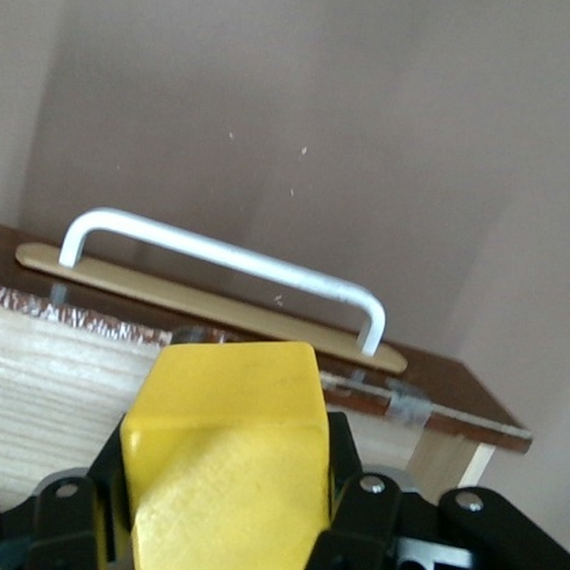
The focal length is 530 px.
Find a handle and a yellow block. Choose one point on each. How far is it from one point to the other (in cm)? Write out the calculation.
Handle: at (119, 222), depth ≈ 24.9 cm
Yellow block: at (225, 430), depth ≈ 12.7 cm
Difference in the image plane ≈ 8.2 cm
Depth difference = 24.9 − 12.7 = 12.2 cm
Straight-line distance = √(difference in the image plane² + depth difference²) = √(8.2² + 12.2²) = 14.7 cm
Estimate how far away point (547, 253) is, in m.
0.437
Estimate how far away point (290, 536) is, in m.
0.130
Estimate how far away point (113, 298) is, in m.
0.241
